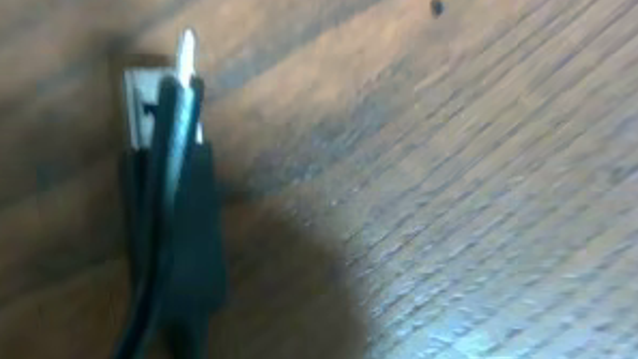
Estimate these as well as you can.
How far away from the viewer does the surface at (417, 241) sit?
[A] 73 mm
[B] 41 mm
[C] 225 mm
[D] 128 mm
D
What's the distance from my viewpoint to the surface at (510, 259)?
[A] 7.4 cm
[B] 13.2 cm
B
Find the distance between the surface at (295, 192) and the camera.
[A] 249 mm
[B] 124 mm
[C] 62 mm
B
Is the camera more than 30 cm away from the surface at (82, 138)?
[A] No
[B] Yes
A
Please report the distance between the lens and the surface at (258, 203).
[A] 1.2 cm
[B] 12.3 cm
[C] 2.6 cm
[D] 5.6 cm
B
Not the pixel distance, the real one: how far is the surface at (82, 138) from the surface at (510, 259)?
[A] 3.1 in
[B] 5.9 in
A
